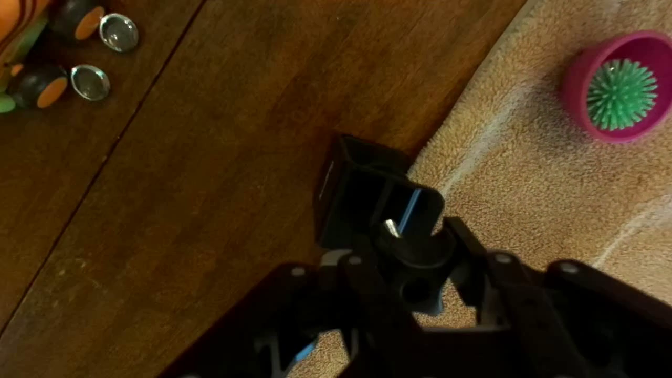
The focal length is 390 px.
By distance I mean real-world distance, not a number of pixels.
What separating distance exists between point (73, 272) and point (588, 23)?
1.177ft

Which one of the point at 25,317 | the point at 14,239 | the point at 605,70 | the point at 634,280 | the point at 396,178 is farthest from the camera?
the point at 634,280

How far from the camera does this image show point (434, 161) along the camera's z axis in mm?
242

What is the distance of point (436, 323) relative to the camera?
0.299 m

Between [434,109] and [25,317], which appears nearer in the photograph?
[434,109]

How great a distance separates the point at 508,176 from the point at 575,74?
71 mm

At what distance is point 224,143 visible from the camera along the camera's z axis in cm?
23.5

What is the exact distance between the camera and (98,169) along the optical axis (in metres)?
0.234

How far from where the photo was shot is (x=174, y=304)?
0.906 feet

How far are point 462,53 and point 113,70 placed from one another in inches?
7.83

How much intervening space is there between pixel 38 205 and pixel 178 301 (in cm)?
10.6

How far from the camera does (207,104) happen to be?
0.741ft

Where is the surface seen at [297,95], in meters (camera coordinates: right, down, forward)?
(-0.025, -0.057, 0.228)

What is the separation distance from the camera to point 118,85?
0.712ft

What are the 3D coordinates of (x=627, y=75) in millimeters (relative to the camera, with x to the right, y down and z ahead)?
(154, -62, 206)

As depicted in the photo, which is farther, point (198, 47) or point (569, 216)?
point (569, 216)

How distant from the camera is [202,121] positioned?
22.9 centimetres

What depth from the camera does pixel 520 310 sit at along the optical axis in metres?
0.094

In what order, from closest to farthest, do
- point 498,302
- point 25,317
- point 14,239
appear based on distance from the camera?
point 498,302
point 14,239
point 25,317

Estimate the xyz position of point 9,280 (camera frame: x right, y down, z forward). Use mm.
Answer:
(-220, 59, 257)

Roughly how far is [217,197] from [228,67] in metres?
0.081

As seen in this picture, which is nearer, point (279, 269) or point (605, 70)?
point (279, 269)

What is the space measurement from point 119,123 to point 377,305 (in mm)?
201
